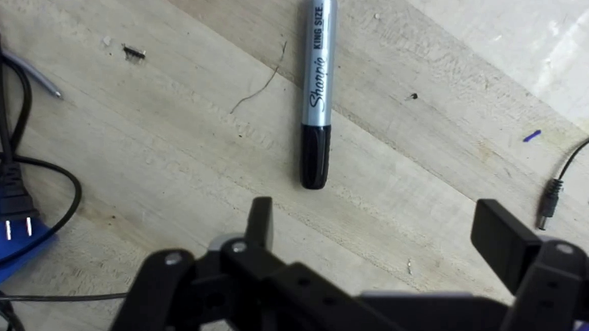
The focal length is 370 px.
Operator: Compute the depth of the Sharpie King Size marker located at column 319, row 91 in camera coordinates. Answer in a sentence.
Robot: Relative to the camera, the Sharpie King Size marker located at column 319, row 91 sits at a depth of 26.2 centimetres.
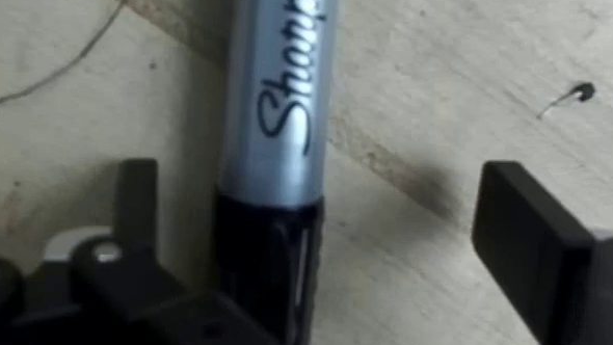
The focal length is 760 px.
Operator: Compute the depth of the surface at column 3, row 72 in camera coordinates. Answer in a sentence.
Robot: Relative to the camera, the surface at column 3, row 72 sits at a depth of 14.8 centimetres.
